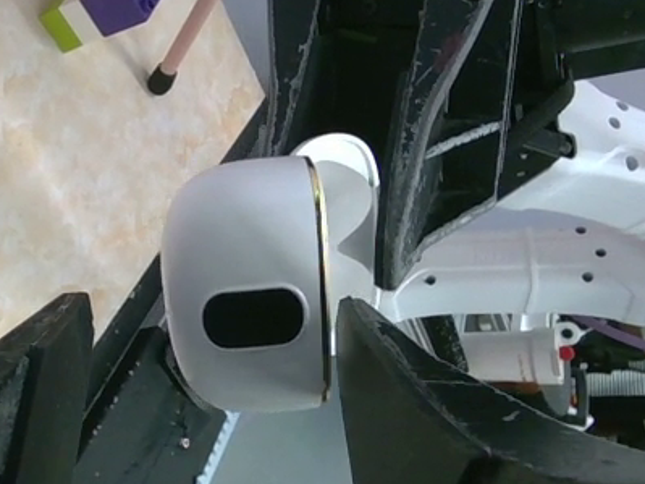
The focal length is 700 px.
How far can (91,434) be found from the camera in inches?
18.20

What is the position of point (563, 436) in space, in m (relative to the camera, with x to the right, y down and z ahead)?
(0.026, 0.022, 0.084)

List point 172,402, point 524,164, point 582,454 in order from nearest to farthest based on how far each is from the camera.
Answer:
point 582,454 → point 524,164 → point 172,402

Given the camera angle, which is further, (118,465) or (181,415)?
(181,415)

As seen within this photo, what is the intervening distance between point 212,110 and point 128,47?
12.4 cm

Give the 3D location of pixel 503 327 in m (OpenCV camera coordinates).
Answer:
(0.274, 0.132, 1.147)

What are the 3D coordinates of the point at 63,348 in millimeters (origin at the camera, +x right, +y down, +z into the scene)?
(-45, 18, 115)

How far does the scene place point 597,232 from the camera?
1.685 feet

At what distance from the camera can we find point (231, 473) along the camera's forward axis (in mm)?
604

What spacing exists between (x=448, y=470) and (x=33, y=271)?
40.9 centimetres

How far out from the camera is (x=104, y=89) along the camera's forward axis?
0.53 metres

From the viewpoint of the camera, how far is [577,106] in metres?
0.36

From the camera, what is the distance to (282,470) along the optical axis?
68.1 cm

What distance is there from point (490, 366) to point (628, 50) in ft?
3.14

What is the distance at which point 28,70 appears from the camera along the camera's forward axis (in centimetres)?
45.5

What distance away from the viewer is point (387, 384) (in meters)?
0.11

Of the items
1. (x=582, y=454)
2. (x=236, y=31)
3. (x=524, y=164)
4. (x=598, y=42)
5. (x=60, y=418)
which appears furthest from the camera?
(x=236, y=31)

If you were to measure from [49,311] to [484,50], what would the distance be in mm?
139

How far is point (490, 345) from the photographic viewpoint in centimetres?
116.4

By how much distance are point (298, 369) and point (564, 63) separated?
0.685 ft

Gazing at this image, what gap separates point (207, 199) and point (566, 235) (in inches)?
16.82

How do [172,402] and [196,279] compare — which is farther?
[172,402]

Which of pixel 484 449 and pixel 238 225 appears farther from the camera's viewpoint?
pixel 238 225
